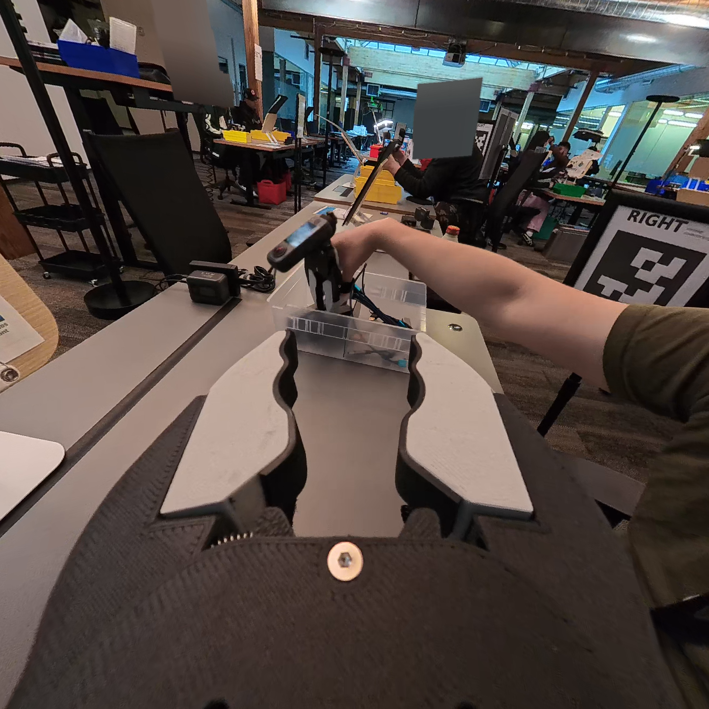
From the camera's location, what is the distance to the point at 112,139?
722 millimetres

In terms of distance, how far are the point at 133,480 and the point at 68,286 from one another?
2688mm

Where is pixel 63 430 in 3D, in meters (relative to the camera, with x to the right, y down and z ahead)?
(-0.375, 0.098, 0.383)

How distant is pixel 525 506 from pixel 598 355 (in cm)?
38.5

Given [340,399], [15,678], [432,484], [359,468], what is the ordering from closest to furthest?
[432,484] → [15,678] → [359,468] → [340,399]

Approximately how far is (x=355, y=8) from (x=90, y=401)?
22.022 feet

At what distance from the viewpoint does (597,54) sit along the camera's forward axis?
4.677 metres

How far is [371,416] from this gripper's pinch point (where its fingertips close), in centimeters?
34.2

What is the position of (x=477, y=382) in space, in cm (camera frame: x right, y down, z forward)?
(3.9, 0.9, 9.5)

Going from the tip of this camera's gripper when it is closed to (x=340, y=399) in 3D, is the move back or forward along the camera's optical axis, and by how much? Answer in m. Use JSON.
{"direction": "forward", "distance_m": 0.344}

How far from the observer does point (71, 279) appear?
204.3 cm

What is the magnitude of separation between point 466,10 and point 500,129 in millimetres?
4900

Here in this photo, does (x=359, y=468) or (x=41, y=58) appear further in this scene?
(x=41, y=58)

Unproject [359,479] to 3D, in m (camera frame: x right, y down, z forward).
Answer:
(0.006, 0.160, 0.380)

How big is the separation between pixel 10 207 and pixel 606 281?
3428 millimetres

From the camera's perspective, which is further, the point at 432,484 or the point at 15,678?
the point at 15,678

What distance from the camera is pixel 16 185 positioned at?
3583 millimetres

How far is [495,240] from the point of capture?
7.180 feet

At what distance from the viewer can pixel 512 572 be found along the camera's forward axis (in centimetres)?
4.9

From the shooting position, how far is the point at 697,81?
446.9cm

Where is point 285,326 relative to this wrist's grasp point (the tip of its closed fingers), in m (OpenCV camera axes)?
(-0.124, -0.041, 0.392)

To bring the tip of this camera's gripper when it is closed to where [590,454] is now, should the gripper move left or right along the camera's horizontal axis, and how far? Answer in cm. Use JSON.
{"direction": "right", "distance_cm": 110.8}

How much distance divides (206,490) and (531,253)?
4808 mm

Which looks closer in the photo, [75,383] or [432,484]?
[432,484]

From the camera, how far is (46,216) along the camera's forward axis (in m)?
1.831

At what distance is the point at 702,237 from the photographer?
0.532 metres

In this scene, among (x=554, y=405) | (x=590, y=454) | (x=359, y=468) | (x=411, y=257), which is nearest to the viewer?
(x=359, y=468)
